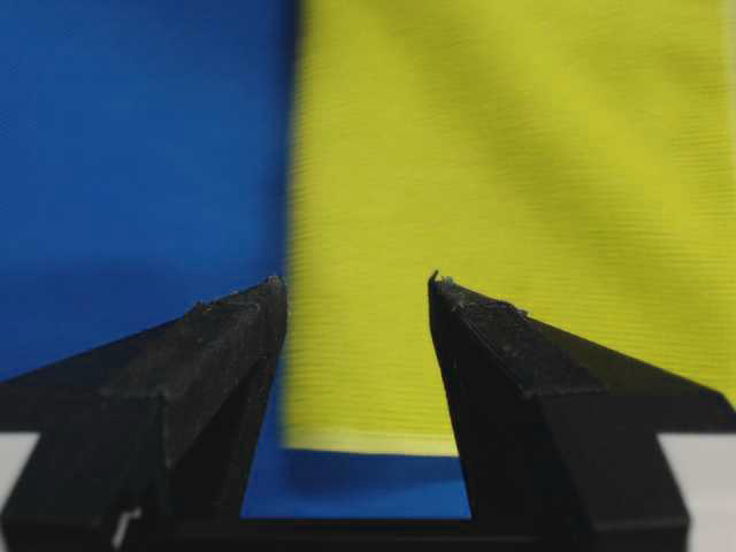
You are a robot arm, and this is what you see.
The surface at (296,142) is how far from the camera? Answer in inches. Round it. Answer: 9 in
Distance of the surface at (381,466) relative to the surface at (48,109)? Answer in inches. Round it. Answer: 6 in
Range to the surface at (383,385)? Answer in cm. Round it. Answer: 21 cm
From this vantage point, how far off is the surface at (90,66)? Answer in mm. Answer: 226 mm
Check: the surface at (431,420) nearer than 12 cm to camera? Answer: nope
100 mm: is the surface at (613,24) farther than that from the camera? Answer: yep
